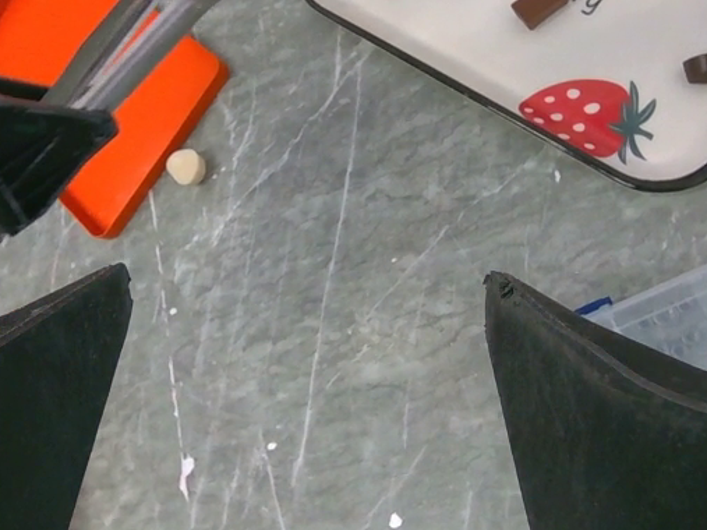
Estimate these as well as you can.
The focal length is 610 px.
Picture the gripper moving 20 in forward the way it points: would its fingertips end up past the white strawberry-print tray at pixel [582, 77]?
a: No
b: Yes

b

Going sideways, which direction moves the gripper away from the white strawberry-print tray at pixel [582, 77]: right or left?
a: left
b: right

a

